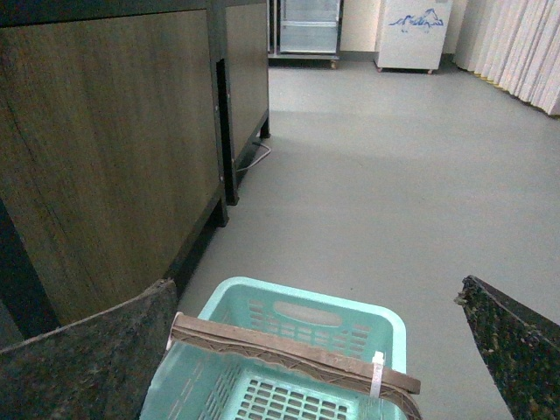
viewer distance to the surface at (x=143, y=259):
0.55 meters
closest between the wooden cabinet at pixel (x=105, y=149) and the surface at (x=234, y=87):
the wooden cabinet at pixel (x=105, y=149)
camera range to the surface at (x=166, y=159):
0.63 meters
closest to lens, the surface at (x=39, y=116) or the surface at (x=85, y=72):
the surface at (x=39, y=116)
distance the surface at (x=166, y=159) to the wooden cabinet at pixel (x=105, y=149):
0.19 meters
